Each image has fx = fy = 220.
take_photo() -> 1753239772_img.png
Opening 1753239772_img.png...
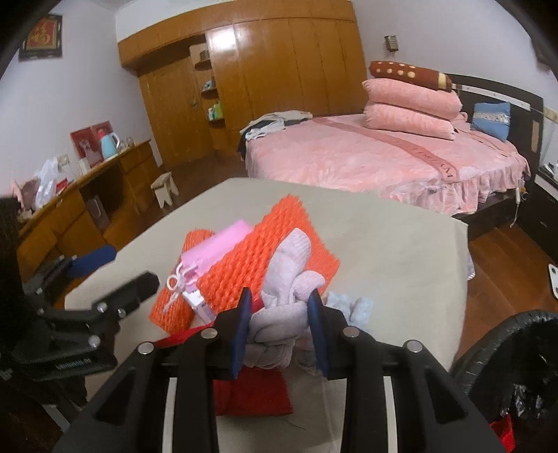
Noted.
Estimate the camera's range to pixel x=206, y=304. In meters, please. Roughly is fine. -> Approx. 0.18 m
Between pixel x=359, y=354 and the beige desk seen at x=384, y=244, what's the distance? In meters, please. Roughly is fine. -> Approx. 0.24 m
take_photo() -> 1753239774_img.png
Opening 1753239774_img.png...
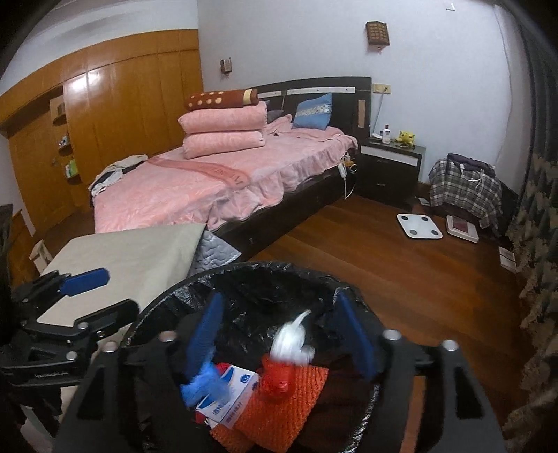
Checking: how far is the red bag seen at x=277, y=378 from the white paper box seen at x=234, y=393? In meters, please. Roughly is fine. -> Approx. 0.07 m
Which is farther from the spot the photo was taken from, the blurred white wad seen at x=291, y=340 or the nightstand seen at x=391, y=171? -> The nightstand
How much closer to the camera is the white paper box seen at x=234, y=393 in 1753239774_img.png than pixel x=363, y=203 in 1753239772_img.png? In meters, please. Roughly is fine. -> 0.13 m
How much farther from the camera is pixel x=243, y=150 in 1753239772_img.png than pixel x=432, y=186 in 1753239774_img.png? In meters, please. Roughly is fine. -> 0.44 m
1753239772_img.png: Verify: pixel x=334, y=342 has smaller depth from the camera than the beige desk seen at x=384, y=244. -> Yes
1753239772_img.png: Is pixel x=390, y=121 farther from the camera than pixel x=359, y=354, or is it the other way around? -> Pixel x=390, y=121
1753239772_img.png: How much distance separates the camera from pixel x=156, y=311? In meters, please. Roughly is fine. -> Approx. 0.22 m
